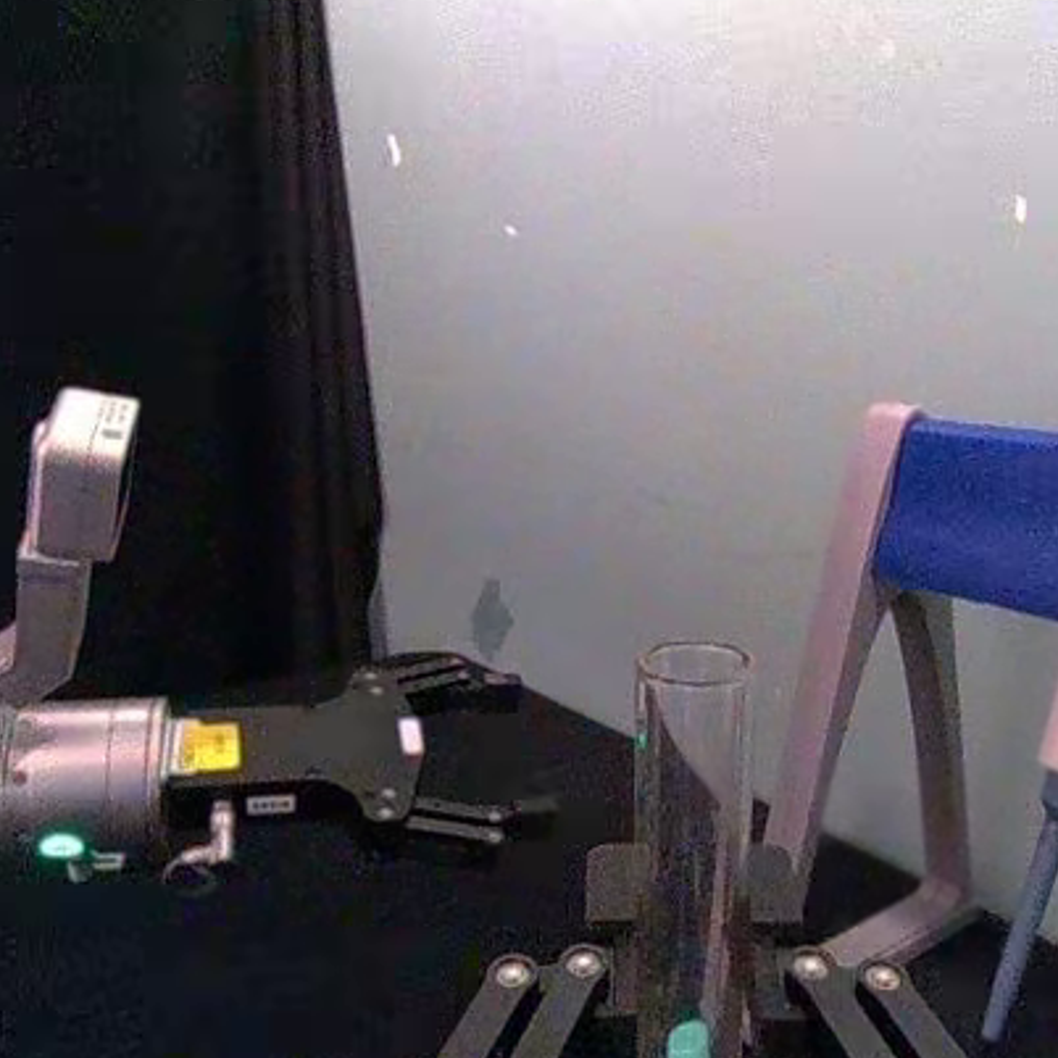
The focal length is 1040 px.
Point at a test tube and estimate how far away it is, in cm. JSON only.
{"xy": [690, 685], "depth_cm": 13.7}
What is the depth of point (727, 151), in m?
0.627
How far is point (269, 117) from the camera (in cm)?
95.7
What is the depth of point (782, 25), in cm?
58.3
